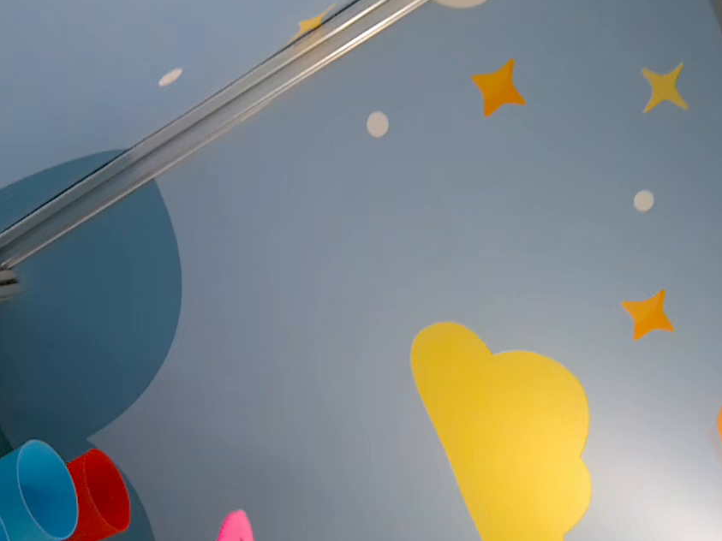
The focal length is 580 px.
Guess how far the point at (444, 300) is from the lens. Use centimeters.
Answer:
76.2 cm
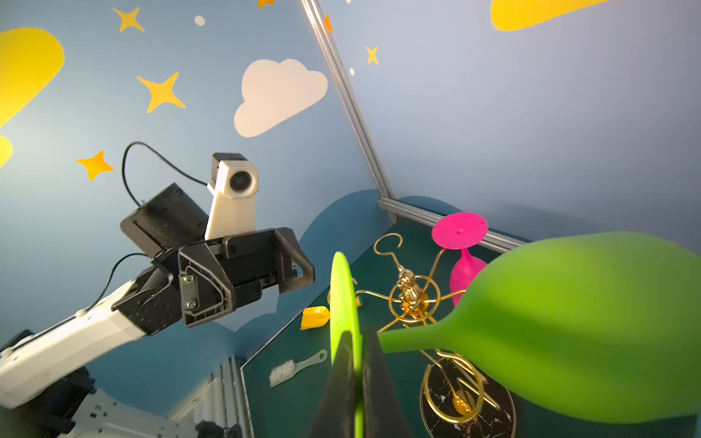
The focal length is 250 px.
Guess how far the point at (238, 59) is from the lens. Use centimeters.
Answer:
66.0 cm
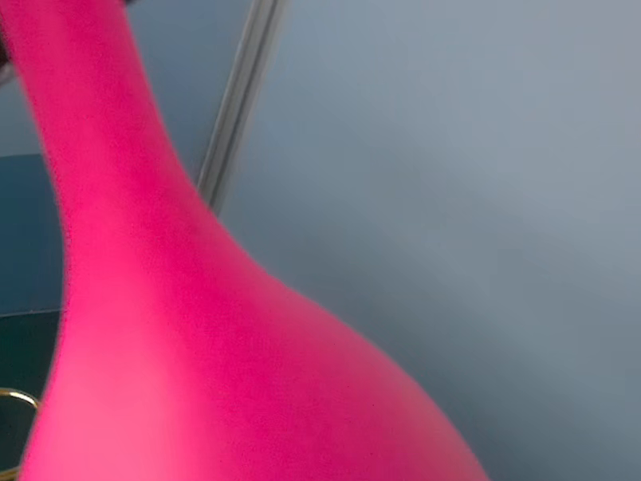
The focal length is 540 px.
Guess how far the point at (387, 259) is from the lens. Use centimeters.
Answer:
60.7 cm
